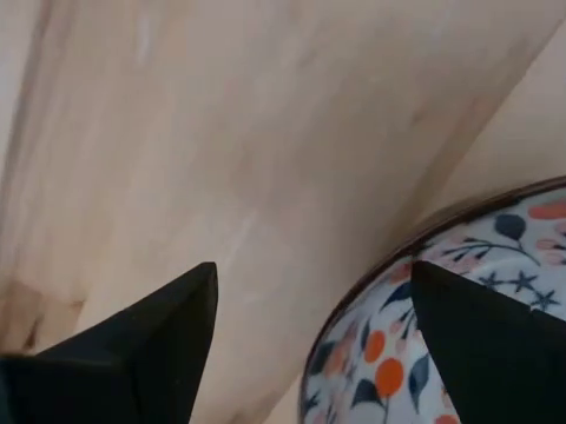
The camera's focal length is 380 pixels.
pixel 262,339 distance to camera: 15 cm
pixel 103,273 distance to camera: 15 cm
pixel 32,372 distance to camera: 4 cm
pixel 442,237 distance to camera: 11 cm
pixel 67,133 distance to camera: 13 cm
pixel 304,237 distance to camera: 13 cm
